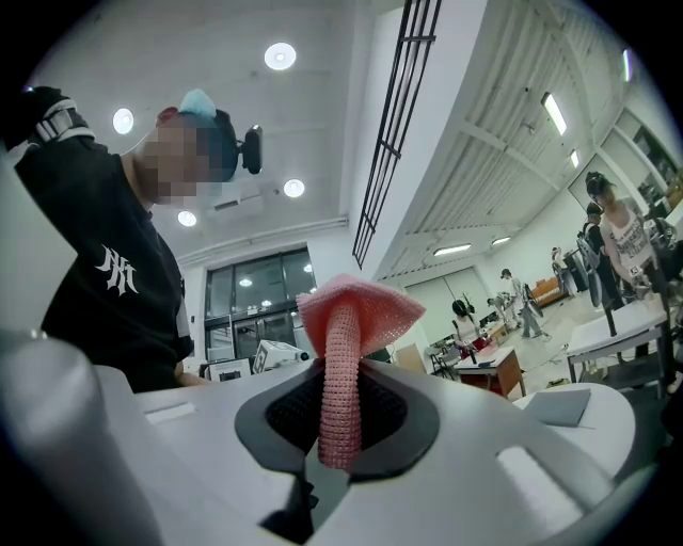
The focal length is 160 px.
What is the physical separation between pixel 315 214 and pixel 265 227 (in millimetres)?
1603

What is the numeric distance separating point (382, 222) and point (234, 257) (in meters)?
4.285

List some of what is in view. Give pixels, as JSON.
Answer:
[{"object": "grey slab", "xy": [560, 407]}, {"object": "cloth", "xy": [344, 352]}]

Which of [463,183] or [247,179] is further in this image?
[247,179]

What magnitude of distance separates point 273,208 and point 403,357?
17.407ft

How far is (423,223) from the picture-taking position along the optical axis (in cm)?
266.2

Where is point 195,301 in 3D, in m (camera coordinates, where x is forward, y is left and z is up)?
(3.652, 4.134, -0.690)

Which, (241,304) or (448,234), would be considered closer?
(448,234)

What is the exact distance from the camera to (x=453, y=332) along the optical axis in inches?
164.58

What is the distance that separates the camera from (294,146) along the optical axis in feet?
9.705

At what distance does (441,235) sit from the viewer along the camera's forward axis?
10.098 feet

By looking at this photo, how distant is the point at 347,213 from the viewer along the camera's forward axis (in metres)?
4.906

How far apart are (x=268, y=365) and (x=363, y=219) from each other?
374.2cm

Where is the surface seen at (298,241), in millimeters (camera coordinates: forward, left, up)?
(4750, 1290, 1088)

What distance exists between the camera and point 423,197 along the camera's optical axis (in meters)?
1.768

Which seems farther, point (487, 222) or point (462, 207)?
point (487, 222)

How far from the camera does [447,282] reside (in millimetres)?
5031

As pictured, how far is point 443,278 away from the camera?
16.669 feet
